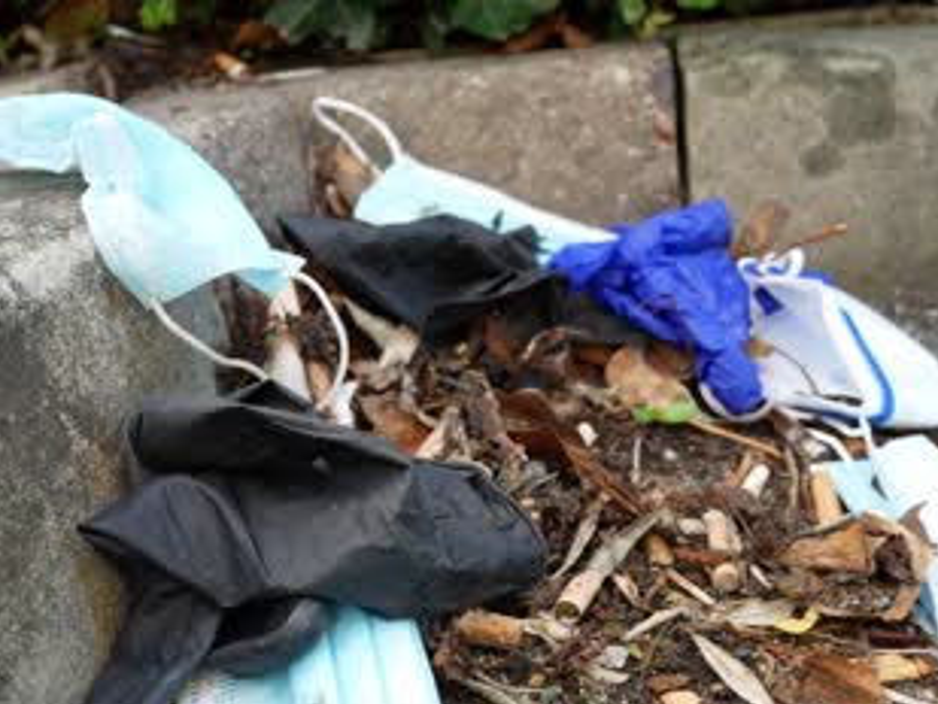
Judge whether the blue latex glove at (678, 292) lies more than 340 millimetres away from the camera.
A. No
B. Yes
B
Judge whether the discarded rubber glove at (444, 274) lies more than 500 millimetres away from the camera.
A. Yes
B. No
A
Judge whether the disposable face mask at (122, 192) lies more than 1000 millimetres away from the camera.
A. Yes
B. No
B
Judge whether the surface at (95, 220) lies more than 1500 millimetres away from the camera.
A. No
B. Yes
A
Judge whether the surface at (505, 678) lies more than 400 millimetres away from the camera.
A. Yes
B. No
A
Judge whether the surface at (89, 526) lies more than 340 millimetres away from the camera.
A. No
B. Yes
B
